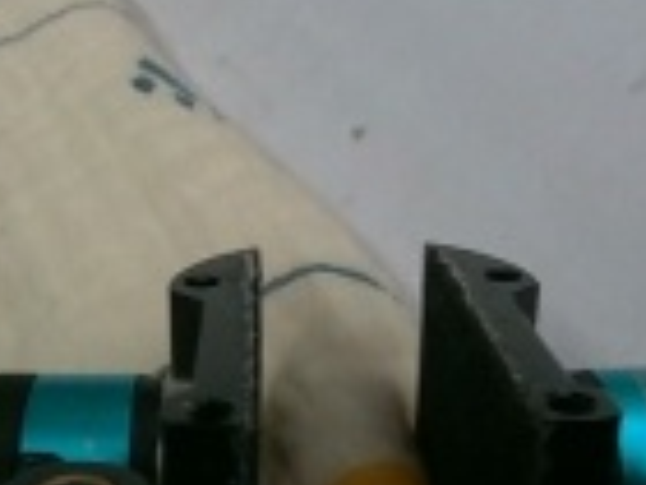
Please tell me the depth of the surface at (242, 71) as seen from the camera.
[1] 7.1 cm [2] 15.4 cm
[2]

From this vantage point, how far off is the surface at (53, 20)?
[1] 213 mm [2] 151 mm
[2]

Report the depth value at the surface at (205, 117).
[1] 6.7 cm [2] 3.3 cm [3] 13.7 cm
[3]

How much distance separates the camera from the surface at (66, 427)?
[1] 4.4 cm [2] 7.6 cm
[2]

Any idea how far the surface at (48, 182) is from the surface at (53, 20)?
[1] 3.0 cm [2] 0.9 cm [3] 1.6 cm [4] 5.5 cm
[1]

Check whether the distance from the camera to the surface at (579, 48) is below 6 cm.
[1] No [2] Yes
[1]

